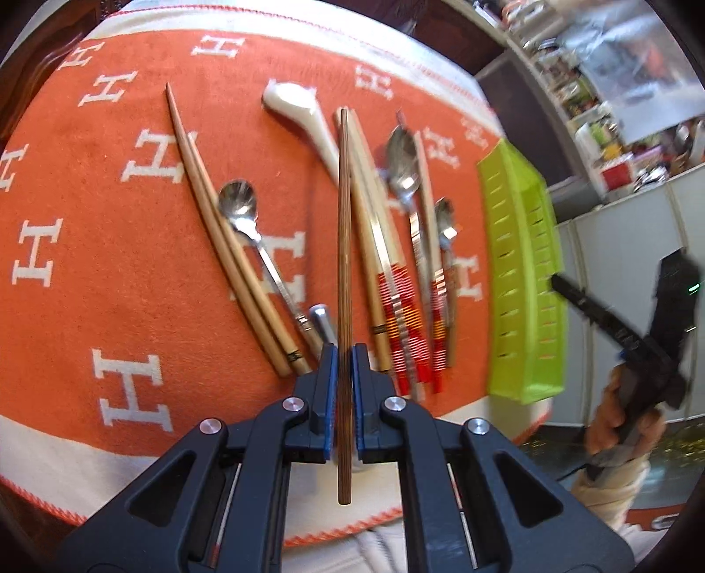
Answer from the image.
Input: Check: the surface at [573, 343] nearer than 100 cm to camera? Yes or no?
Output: Yes
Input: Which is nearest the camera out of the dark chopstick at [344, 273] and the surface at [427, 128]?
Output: The dark chopstick at [344, 273]
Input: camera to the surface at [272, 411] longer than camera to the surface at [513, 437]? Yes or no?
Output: No
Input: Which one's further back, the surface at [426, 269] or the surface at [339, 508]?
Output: The surface at [426, 269]
